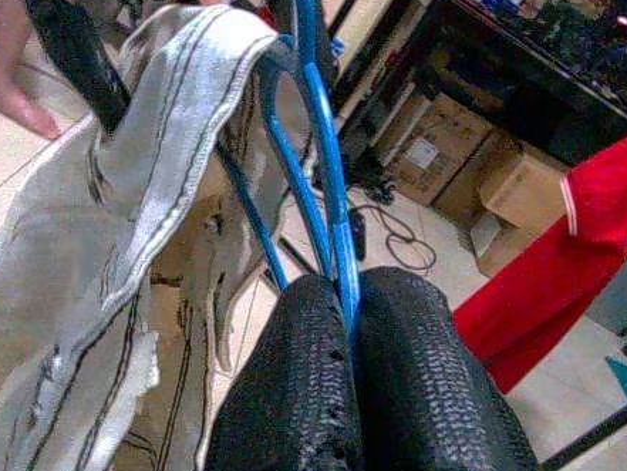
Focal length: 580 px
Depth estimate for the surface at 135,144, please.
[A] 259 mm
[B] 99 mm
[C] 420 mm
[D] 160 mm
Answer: [D]
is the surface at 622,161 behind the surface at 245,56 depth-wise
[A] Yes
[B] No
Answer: [A]
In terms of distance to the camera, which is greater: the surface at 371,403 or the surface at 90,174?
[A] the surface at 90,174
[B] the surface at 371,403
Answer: [A]
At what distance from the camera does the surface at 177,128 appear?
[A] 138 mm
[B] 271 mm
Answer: [A]
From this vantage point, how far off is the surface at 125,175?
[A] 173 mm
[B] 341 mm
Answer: [A]
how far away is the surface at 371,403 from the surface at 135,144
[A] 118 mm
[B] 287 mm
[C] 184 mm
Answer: [A]
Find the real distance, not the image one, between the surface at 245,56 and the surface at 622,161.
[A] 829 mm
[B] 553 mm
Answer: [A]
